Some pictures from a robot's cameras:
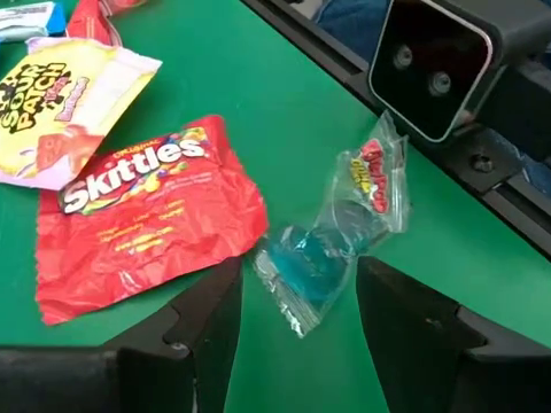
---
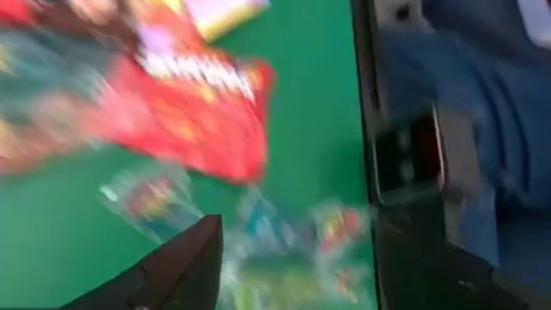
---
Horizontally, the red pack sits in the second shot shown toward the left.
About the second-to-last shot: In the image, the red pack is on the left.
